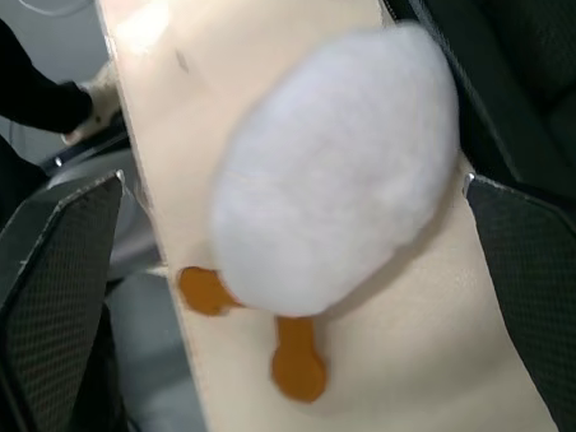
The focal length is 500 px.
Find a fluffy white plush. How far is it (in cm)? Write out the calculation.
Position in the image: (333, 177)
Endpoints: (221, 272), (448, 70)
Apparent size = sqrt((448 - 221)^2 + (272 - 70)^2) = 304 px
Real size: about 8.1 cm
Depth = focal length * real size / apparent size = 500 * 8.1 / 304 = 13.3 cm
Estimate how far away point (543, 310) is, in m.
0.074
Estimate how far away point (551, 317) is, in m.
0.072
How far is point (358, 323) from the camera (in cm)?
13.6
